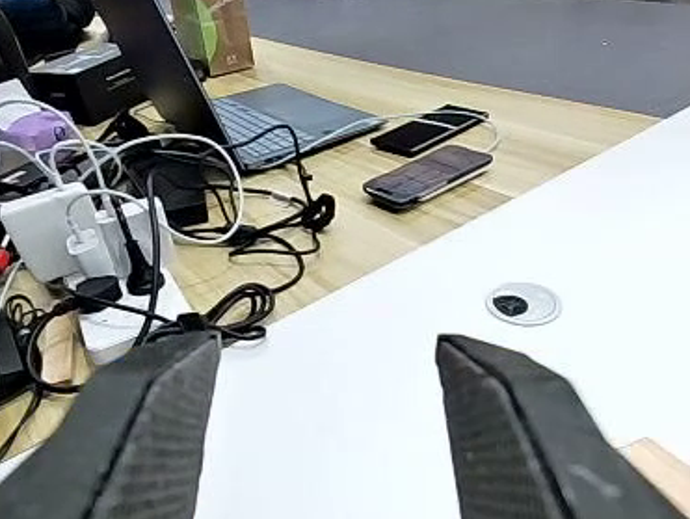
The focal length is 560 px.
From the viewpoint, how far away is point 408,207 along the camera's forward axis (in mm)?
668

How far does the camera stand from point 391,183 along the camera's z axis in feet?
2.285

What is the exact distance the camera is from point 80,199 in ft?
1.716

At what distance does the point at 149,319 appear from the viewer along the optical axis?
1.525 ft

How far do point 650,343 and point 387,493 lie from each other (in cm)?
23.8

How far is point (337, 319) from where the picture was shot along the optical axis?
0.486 metres

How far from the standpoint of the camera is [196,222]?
0.691m

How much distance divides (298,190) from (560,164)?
32.9cm

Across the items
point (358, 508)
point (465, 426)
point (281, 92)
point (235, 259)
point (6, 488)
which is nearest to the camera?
point (6, 488)

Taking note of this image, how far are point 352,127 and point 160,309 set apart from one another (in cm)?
50.2

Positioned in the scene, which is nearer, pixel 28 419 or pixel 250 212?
pixel 28 419

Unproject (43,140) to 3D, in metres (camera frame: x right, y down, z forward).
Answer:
(-0.469, -0.182, 0.897)

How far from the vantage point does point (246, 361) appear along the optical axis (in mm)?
446

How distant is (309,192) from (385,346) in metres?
0.306

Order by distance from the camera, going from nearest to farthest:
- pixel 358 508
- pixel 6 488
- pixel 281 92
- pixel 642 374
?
pixel 6 488 < pixel 358 508 < pixel 642 374 < pixel 281 92

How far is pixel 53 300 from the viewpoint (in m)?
0.558

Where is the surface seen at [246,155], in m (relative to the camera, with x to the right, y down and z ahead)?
(-0.140, -0.144, 0.815)

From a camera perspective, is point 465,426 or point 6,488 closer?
point 6,488

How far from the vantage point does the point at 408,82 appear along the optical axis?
1086mm

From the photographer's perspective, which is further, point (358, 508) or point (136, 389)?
point (358, 508)

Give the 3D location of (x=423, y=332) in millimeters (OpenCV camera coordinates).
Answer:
(64, 60, 461)

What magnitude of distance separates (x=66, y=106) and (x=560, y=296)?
97.1 cm

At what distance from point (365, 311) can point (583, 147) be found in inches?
17.07
